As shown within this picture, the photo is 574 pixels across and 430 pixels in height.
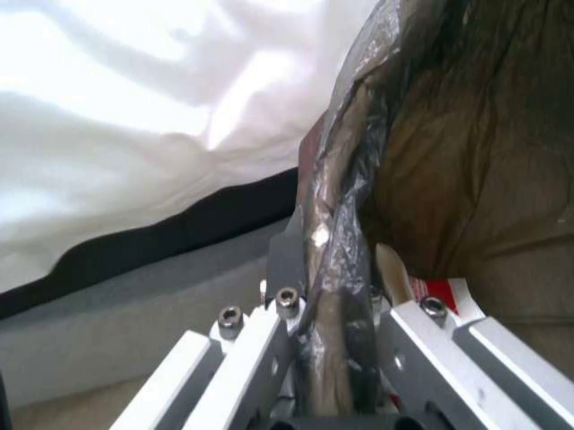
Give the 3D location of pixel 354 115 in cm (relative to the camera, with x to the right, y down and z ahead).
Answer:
(2.7, -2.9, 11.3)

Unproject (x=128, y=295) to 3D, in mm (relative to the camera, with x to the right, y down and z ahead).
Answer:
(-206, 79, 379)

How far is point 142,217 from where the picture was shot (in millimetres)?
285

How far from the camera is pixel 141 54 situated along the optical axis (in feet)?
0.62

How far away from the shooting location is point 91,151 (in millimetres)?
208

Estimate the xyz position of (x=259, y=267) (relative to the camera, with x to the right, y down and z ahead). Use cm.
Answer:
(-3.8, 5.4, 40.8)

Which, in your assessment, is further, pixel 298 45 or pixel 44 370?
pixel 44 370

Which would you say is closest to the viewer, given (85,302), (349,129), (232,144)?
(349,129)

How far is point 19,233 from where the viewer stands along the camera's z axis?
8.81 inches

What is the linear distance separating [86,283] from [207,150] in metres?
0.24

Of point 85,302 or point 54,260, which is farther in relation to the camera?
point 85,302

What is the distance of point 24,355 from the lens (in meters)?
0.38

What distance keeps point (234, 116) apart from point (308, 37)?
75 millimetres

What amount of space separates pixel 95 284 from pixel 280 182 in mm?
255

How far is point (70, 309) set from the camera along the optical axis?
36.5 centimetres

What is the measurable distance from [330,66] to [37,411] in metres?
0.57

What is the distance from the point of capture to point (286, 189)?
366 mm

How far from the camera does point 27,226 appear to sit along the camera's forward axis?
22.3cm

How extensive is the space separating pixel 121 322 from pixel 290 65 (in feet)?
1.12

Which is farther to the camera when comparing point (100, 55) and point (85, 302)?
point (85, 302)

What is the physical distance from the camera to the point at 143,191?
0.25 meters

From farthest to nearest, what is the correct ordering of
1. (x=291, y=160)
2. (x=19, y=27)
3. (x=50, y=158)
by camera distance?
(x=291, y=160) > (x=50, y=158) > (x=19, y=27)

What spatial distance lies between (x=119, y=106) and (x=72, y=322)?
0.939 ft
